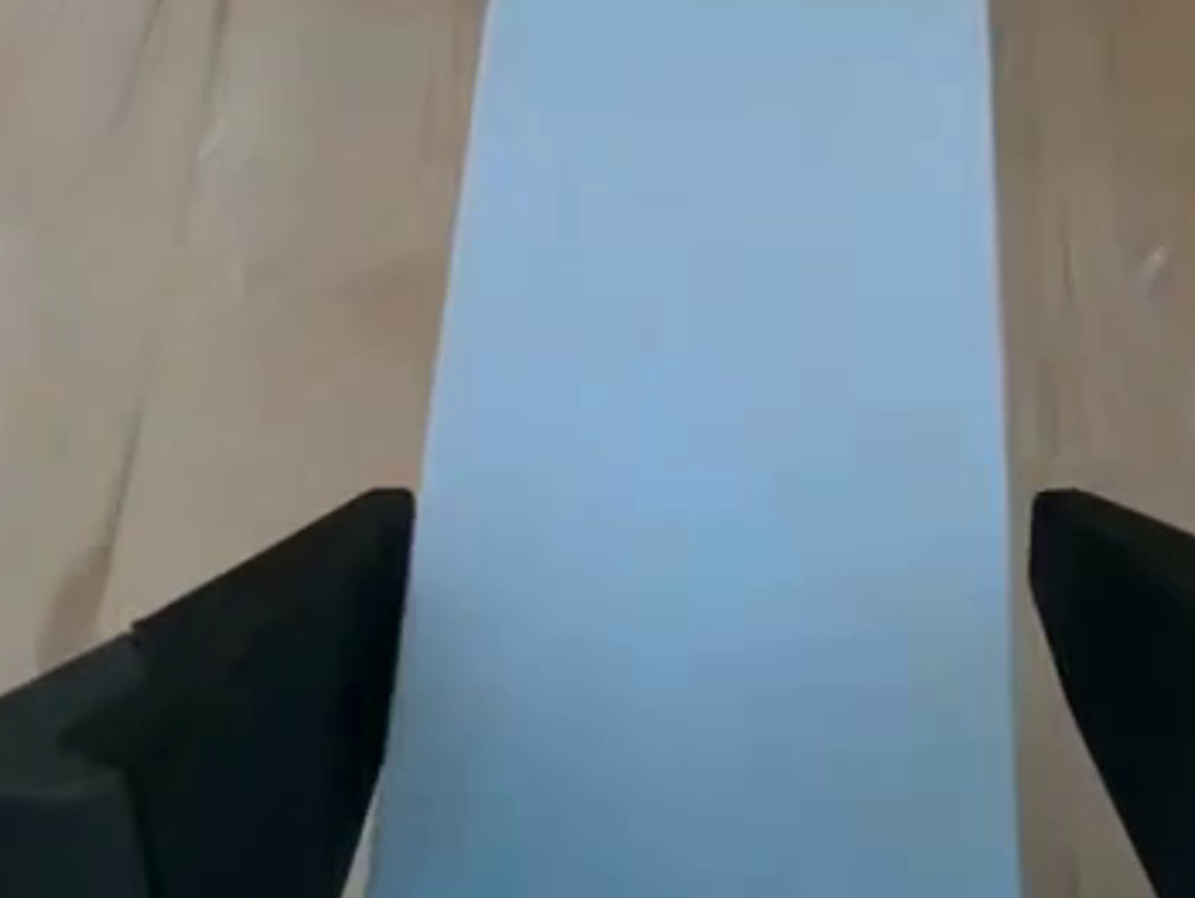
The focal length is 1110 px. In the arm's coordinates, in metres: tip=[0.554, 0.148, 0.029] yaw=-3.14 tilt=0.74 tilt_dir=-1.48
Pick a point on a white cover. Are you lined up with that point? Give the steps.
White cover: at (722, 370)
Spot straight below the gripper: (739, 557)
Error right in the image ≈ -0.002 m
Error up in the image ≈ 0.013 m
Image right, in the arm's axes = (cos(yaw), sin(yaw)) = (cos(-3.14), sin(-3.14)) = (-1.000, -0.002)
Image up, in the arm's axes = (-sin(yaw), cos(yaw)) = (0.002, -1.000)
Move = error right × image right + error up × image up = -0.002 × (-1.000, -0.002) + 0.013 × (0.002, -1.000) = (0.002, -0.013) m
Target = tip + move = (0.554, 0.148) + (0.002, -0.013) = (0.556, 0.135) m
Distance to move = √(0.002² + (-0.013)²) = 0.013 m
Lined up (within 0.02 m)? 0.013 < 0.02, so yes
